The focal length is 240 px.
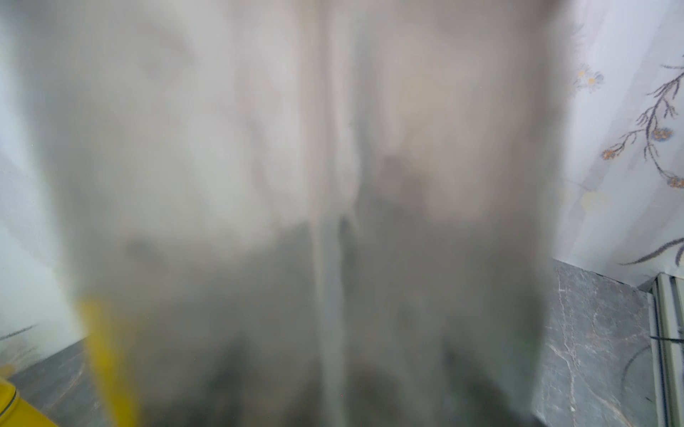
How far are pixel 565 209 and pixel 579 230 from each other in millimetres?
51

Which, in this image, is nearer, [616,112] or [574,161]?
[616,112]

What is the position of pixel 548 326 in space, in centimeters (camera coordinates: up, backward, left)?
(-17.9, -39.5, -33.2)

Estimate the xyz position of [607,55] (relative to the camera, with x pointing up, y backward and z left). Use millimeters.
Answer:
(253, -413, -451)

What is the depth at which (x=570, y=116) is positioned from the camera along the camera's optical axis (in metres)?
0.468

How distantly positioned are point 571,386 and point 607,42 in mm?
522

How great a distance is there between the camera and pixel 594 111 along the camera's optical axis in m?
0.445

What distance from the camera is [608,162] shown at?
45.7 centimetres

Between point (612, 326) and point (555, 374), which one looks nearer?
point (555, 374)

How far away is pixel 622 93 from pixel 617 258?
309 mm

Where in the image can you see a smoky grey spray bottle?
(259,221)

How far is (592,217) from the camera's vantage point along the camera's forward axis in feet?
1.638

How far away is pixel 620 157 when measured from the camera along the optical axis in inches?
17.52

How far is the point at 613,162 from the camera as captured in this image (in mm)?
452

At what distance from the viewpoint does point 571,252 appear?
54.3 centimetres

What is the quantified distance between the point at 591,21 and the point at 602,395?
552mm

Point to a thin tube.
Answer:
(329, 295)

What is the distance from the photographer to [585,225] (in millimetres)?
511

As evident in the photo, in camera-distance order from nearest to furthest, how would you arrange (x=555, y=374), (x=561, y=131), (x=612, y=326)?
(x=555, y=374) → (x=612, y=326) → (x=561, y=131)
